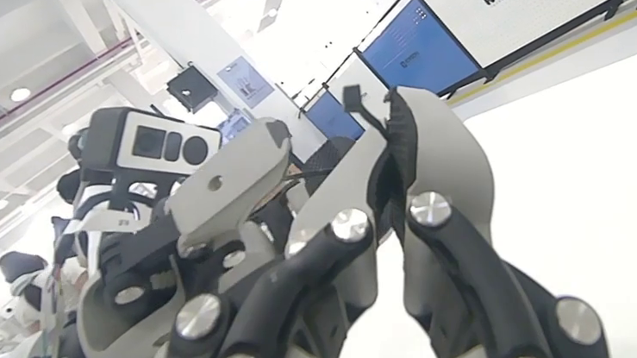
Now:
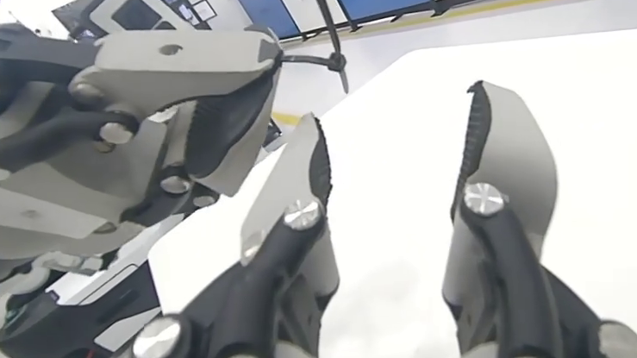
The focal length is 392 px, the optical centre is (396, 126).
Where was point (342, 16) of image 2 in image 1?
hidden
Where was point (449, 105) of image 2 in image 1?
[507, 163]
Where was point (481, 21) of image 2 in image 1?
[535, 75]
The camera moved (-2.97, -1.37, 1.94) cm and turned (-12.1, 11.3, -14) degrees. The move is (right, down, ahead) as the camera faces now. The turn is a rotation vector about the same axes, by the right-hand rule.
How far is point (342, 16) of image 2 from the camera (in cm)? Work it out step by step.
Same point in image 1: hidden, so can't triangulate
Estimated depth ~ 387.5 cm
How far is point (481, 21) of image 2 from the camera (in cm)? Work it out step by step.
Same point in image 1: (535, 75)
Lens distortion: small
Corrected for the turn = (535, 75) rotated by (12.1, -11.3, 14) degrees = (475, 19)
Shift in x = 475 - 481 = -6 px, too small to triangulate
Estimated depth ~ 251.6 cm
